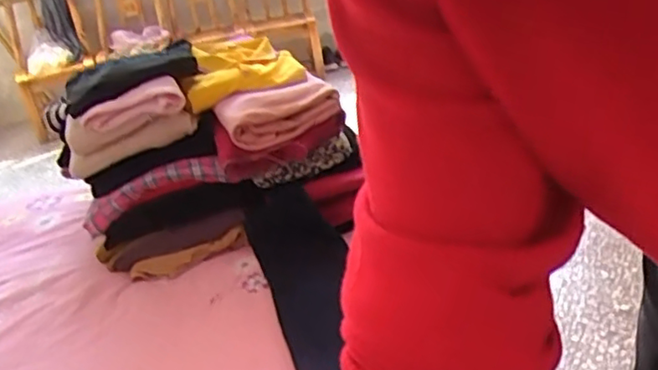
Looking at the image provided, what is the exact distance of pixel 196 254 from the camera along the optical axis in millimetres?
1050

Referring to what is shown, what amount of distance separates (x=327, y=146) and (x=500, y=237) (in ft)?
2.48

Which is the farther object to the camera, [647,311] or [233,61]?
[233,61]

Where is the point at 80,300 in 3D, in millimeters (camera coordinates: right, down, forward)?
(-370, 172, 967)

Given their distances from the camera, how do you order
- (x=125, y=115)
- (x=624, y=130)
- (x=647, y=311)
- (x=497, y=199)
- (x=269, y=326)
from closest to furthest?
(x=624, y=130)
(x=497, y=199)
(x=647, y=311)
(x=269, y=326)
(x=125, y=115)

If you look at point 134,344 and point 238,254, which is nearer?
point 134,344

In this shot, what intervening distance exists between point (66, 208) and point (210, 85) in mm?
401

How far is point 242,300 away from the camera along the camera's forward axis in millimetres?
938

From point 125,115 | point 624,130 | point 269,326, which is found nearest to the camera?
point 624,130

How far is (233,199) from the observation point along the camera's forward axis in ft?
3.38

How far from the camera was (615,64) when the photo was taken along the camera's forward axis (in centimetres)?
23.0

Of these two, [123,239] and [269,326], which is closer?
[269,326]

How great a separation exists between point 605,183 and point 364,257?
0.354 feet

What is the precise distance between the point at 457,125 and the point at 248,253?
0.79 metres

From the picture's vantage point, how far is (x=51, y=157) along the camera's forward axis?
2742mm

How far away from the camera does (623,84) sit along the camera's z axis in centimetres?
23.2

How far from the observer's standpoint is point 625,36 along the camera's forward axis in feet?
0.74

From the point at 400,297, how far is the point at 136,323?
724 mm

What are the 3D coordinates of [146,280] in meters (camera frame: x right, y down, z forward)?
(-0.289, 0.150, 1.024)

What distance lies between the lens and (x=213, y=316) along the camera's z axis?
3.008ft

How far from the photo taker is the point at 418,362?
0.28 meters

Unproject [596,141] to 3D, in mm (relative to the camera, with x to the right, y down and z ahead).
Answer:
(104, -17, 252)

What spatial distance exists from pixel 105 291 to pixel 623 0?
90.7cm
